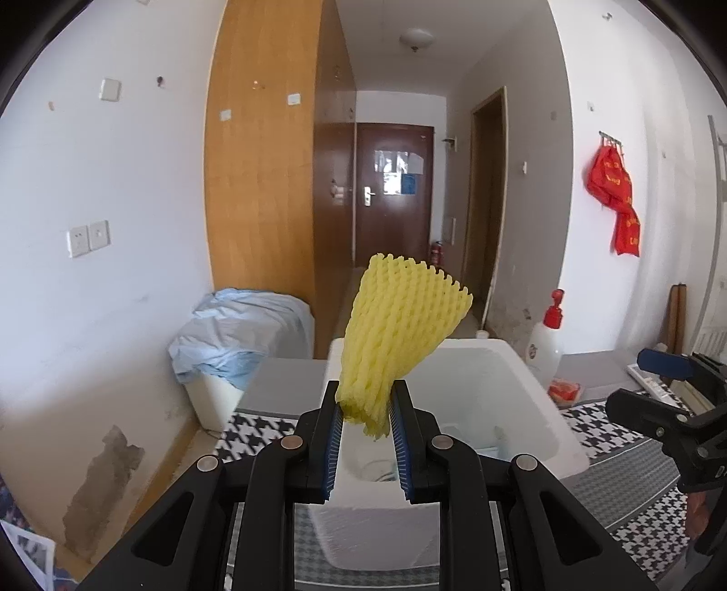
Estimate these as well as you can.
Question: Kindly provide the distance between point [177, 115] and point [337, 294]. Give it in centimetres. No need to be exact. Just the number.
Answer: 172

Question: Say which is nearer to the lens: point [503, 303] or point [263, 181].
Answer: point [263, 181]

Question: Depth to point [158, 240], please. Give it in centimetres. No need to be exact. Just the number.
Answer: 88

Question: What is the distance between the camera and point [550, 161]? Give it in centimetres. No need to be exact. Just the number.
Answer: 111

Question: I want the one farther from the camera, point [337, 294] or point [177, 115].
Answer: point [337, 294]

